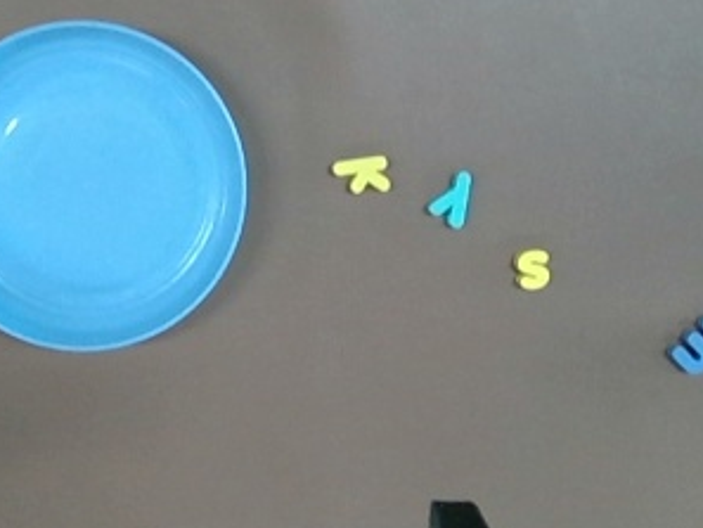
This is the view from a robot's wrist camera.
Query: what is distance of the surface at <602, 479> to the camera
Result: 63.9 centimeters.
Query: Please tell me the depth of the surface at <507, 384> as seen from the camera.
Result: 61.7 centimeters.
Query: What is the true 3D distance from the surface at <249, 308> to the surface at <507, 384>?
Result: 17.3 centimeters.
Query: camera to the surface at <573, 60> distance pls
Result: 58.4 centimeters.
Query: Depth estimate for the surface at <249, 308>, please.
Result: 58.2 centimeters.
Query: What's the depth of the surface at <31, 275> in this frame?
Result: 54.9 centimeters.
